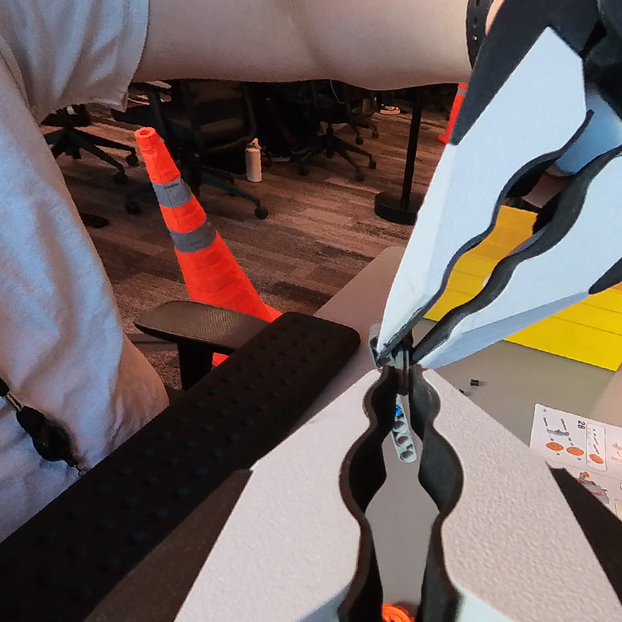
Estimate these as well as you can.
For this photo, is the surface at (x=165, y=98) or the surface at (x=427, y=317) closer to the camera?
The surface at (x=427, y=317).
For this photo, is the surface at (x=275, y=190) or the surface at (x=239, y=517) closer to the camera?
The surface at (x=239, y=517).
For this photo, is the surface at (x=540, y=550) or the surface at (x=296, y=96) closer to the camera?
The surface at (x=540, y=550).
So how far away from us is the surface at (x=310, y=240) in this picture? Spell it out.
Two hundred seventy-six centimetres.
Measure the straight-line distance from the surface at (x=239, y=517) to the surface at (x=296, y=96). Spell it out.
Three hundred seventy-four centimetres.
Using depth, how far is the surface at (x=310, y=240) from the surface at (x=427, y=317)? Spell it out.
Two hundred seventeen centimetres.
